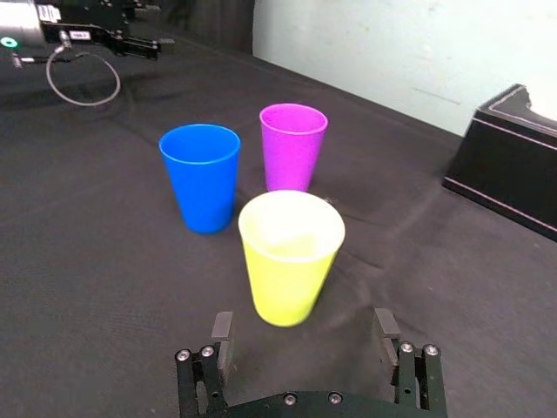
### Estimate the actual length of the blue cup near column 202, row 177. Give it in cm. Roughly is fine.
9 centimeters.

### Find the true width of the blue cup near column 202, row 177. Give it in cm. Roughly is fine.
6 centimeters.

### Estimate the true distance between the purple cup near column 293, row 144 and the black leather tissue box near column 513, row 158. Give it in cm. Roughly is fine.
22 centimeters.

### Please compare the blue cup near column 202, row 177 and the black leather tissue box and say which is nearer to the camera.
The blue cup.

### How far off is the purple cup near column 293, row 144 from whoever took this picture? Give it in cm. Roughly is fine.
30 centimeters.

